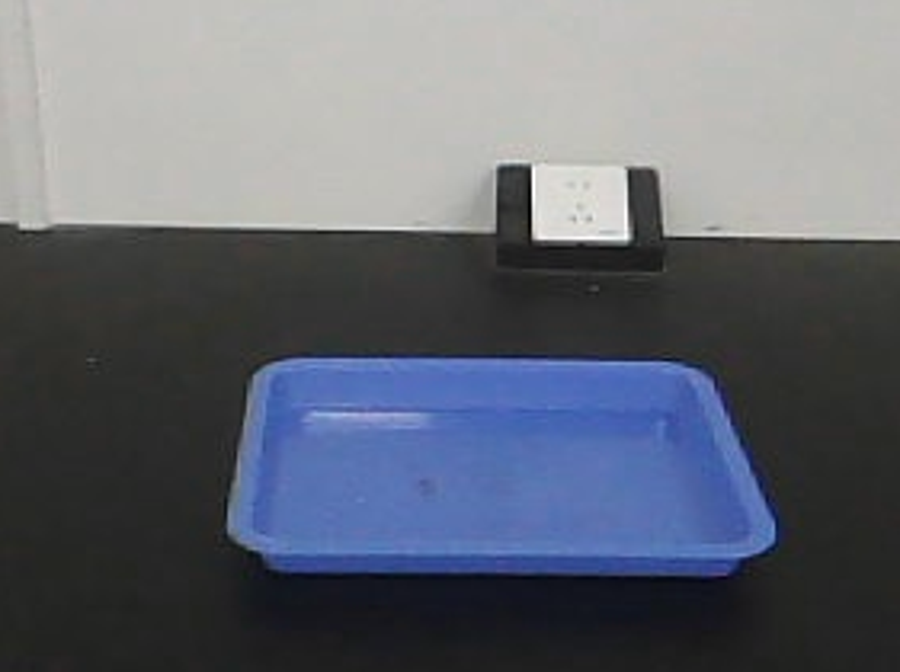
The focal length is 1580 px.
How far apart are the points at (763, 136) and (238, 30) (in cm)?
48.6
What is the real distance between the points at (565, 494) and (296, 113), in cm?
55.9
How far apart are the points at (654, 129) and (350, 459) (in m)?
0.52
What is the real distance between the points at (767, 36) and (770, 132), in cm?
8.7
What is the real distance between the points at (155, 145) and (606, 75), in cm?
42.1
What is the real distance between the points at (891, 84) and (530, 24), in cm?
33.0
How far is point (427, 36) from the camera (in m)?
1.43
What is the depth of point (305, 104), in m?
1.45
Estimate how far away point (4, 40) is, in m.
1.44
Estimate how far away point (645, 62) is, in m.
1.42
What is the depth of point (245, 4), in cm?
141.6
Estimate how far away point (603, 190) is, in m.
1.42
